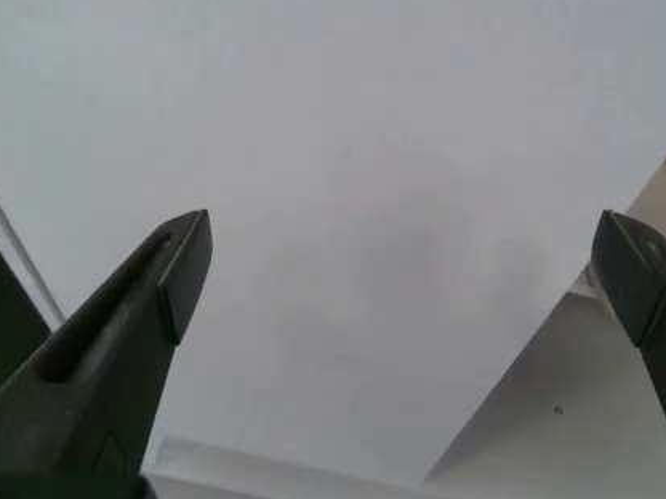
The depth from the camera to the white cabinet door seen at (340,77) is 19.9 centimeters.
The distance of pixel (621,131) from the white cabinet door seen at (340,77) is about 11.0 centimeters.
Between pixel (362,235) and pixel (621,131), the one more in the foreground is pixel (621,131).
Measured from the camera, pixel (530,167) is 21.1 centimeters away.
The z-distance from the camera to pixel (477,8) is 17.1 centimeters.
